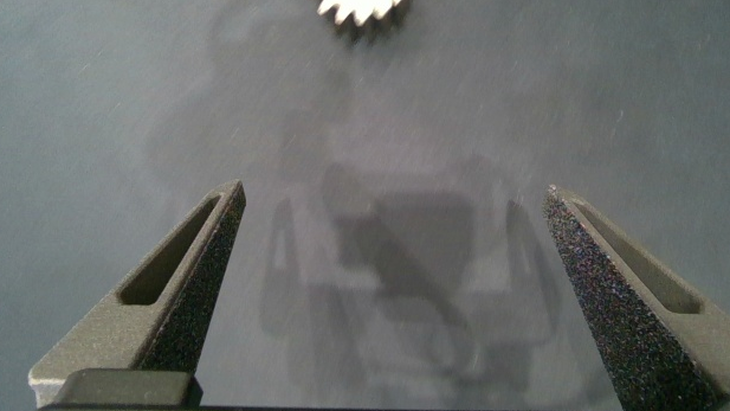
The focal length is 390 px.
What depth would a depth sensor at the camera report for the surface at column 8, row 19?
18.6 centimeters
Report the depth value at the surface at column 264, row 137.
18.1 centimeters
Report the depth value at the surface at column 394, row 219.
17.9 centimeters
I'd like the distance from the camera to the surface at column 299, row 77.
18.1 centimeters
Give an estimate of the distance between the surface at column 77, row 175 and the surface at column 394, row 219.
15.5 centimeters
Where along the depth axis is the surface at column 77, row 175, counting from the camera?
18.4 centimeters
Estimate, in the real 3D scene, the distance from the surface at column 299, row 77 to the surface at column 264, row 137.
3.3 centimeters
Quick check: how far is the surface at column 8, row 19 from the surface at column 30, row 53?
2.0 centimeters
